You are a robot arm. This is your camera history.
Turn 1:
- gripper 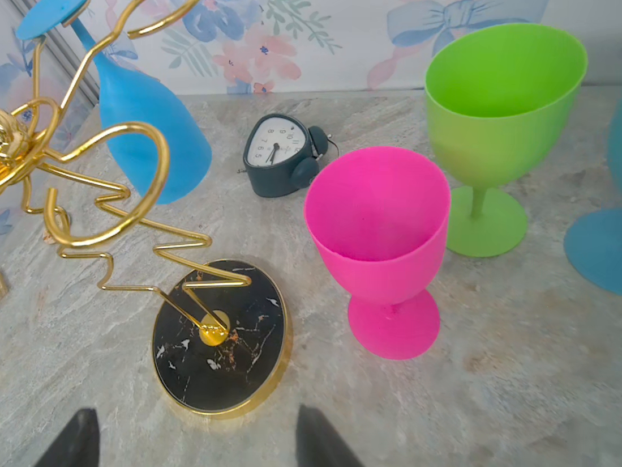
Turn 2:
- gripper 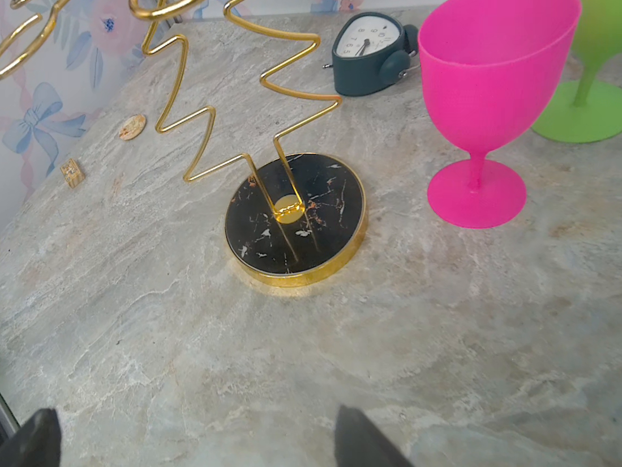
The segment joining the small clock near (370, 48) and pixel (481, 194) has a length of 0.21 m.
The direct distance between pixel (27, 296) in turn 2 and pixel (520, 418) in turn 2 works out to 0.57 m.
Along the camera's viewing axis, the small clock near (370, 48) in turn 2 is 0.49 m out.
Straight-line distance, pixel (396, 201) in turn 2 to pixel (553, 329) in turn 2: 0.15 m.
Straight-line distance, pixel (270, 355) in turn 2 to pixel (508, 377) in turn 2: 0.18 m.
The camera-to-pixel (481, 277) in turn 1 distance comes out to 0.40 m.
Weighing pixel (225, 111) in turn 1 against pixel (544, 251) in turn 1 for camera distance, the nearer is pixel (544, 251) in turn 1.
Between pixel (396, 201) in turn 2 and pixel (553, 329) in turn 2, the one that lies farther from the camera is pixel (396, 201) in turn 2.
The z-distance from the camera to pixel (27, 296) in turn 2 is 0.47 m.
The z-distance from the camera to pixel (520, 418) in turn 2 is 0.32 m.
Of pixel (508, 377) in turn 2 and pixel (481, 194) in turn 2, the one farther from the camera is pixel (481, 194) in turn 2.
